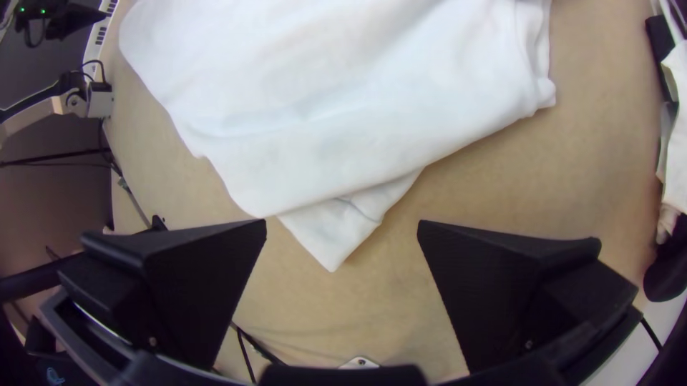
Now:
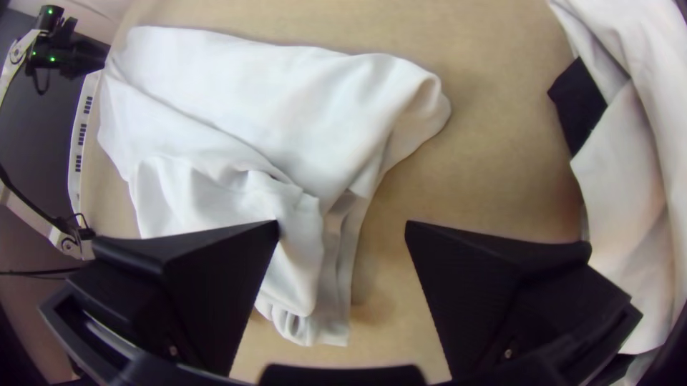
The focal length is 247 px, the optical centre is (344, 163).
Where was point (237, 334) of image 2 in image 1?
on the gripper
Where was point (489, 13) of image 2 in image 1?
out of view
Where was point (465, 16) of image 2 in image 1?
out of view
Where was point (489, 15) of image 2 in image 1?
out of view
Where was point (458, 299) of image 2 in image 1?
on the gripper
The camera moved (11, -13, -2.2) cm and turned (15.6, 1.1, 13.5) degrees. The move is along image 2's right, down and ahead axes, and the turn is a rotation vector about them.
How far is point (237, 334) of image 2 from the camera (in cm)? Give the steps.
Same point in image 1: it moves with the camera, so can't triangulate
Depth ≈ 6.6 cm
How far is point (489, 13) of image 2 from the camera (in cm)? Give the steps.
Same point in image 1: out of view, so can't triangulate
Depth ≈ 13.8 cm
